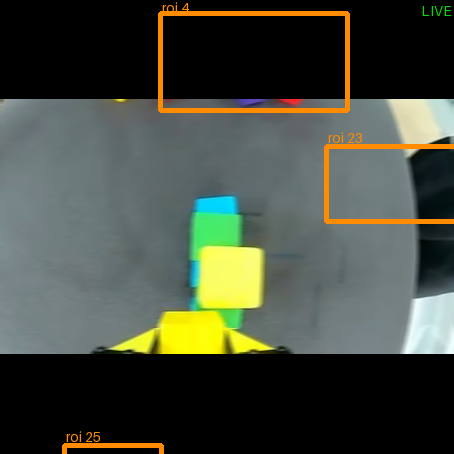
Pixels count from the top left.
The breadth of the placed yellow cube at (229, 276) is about 0.03 m.
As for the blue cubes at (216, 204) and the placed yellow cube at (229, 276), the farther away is the blue cubes.
